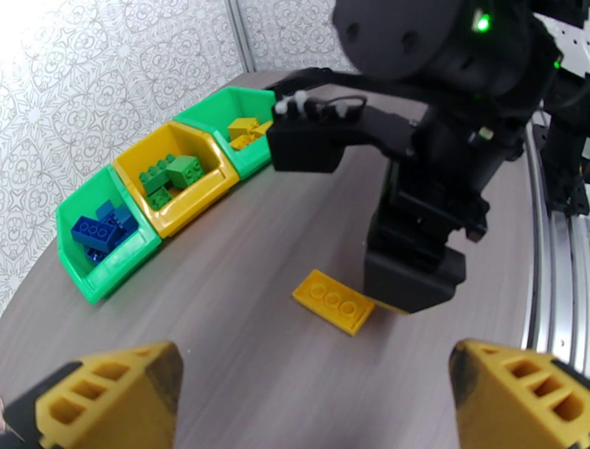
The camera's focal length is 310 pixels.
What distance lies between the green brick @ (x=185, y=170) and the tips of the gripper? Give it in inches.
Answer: 13.3 inches
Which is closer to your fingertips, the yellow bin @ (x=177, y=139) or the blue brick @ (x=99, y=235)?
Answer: the blue brick
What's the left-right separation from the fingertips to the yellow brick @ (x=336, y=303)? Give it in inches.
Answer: 0.8 inches right
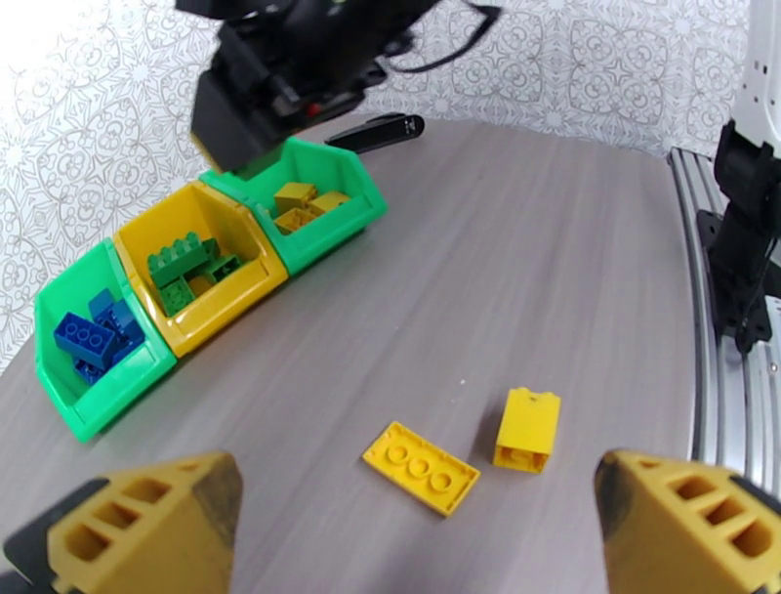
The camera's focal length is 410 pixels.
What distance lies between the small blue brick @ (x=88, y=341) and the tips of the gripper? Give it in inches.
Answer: 13.1 inches
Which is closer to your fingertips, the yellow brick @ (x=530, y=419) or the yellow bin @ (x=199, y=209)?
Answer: the yellow brick
